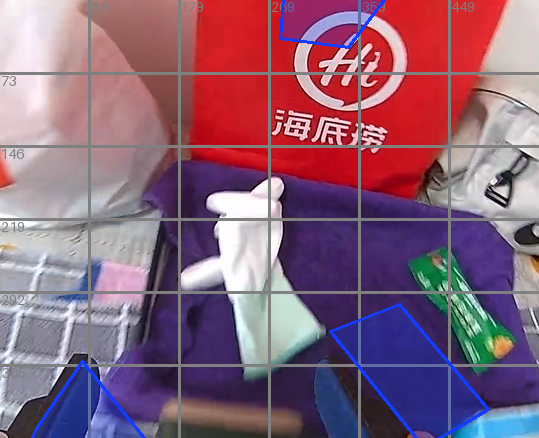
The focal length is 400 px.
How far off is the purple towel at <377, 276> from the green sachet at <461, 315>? 9.3 cm
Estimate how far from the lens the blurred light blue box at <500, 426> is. 21.8 cm
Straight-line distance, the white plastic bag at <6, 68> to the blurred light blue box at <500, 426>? 37.9 cm
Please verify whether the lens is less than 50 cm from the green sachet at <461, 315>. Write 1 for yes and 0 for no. 1
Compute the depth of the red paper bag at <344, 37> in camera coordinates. 26.1 cm
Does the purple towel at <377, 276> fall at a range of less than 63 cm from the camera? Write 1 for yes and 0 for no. 1
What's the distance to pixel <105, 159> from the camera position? 27.1 cm
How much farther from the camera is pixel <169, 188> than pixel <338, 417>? 22.2 cm
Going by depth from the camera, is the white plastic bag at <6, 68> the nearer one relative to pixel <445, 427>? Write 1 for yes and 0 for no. 1
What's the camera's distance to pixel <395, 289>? 34.3 cm
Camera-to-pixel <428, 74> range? 28.3 cm
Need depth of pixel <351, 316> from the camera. 31.4 cm
